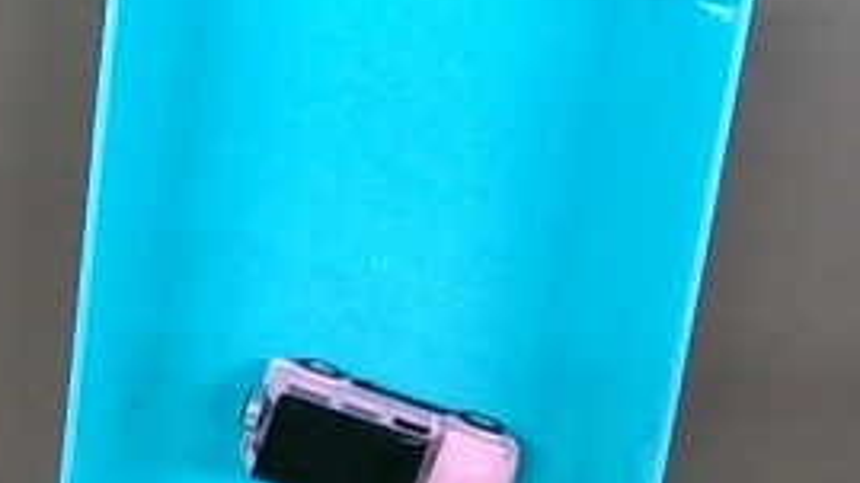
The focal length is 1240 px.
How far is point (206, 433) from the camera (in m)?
0.590
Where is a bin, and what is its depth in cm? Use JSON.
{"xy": [391, 68], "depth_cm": 56.2}
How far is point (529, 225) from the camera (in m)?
0.576
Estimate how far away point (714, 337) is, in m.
0.587
